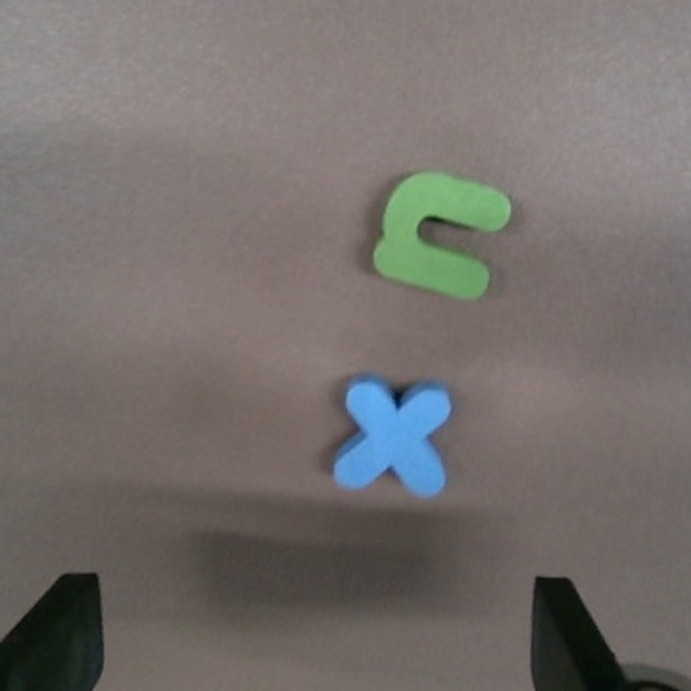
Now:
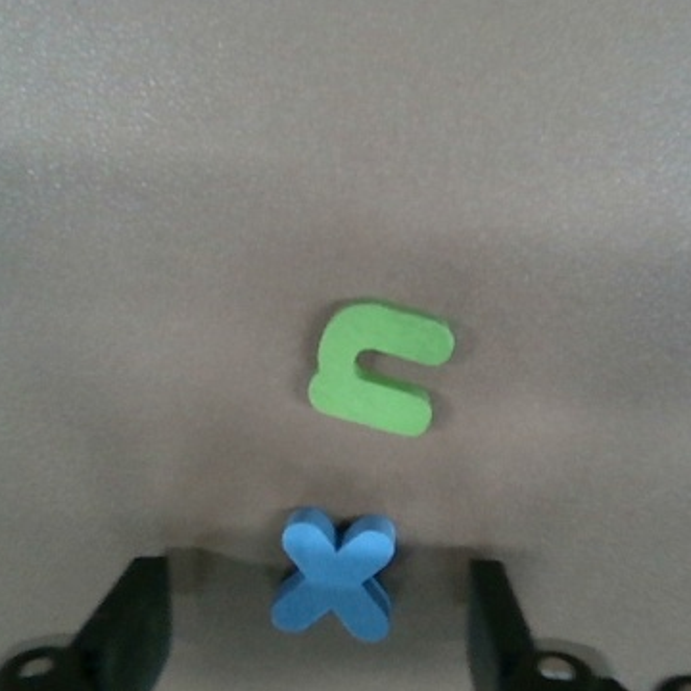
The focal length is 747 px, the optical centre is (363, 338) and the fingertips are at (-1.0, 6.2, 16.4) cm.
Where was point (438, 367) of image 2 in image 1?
[496, 233]
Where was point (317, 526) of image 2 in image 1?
[379, 388]
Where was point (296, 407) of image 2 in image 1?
[360, 275]
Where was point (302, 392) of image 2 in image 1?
[366, 259]
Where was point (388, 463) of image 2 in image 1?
[447, 326]
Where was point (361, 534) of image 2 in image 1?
[421, 394]
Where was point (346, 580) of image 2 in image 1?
[406, 437]
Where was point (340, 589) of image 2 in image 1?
[400, 446]
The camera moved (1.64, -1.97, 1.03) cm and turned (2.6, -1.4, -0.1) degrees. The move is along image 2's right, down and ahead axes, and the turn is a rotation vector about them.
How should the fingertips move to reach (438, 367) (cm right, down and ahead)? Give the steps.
In image 1: (496, 233)
Lens distortion: small
Corrected for the turn = (496, 233) rotated by (-2.6, 1.4, 0.1) degrees = (514, 267)
Disparity in y = 267 - 367 = -100 px
Pixels from centre = 267 - 338 = -71 px
Depth = (focal length · move down - pixels from centre · move ahead) / disparity = (747 · (-1.97) - (-71) · 1.03) / (-100) = (-1471.59 - (-73.13)) / (-100) = -1398.46 / (-100) = 14.0 cm
Right of the camera = (x - centre x) · depth / focal length = (438 - 363) · 14.0 / 747 = 1.4 cm
Down from the camera = (y - centre y) · depth / focal length = (367 - 338) · 14.0 / 747 = 0.5 cm
Offset = (right, down, depth) - fingertips = (1.4, 0.5, 14.0) - (-1.0, 6.2, 16.4) = (2.4, -5.7, -2.4) cm
If I closed now, would that point be between the fingertips? no
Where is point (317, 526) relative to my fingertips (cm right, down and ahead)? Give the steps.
In image 1: (379, 388)
Lens distortion: small
Corrected for the turn = (379, 388) rotated by (-2.6, 1.4, 0.1) degrees = (397, 422)
Disparity in y = 422 - 526 = -104 px
Pixels from centre = 422 - 338 = 84 px
Depth = (focal length · move down - pixels from centre · move ahead) / disparity = (747 · (-1.97) - 84 · 1.03) / (-104) = (-1471.59 - 86.52) / (-104) = -1558.11 / (-104) = 15.0 cm
Right of the camera = (x - centre x) · depth / focal length = (317 - 363) · 15.0 / 747 = -0.9 cm
Down from the camera = (y - centre y) · depth / focal length = (526 - 338) · 15.0 / 747 = 3.8 cm
Offset = (right, down, depth) - fingertips = (-0.9, 3.8, 15.0) - (-1.0, 6.2, 16.4) = (0.1, -2.4, -1.4) cm
If I closed now, would that point be between the fingertips? no
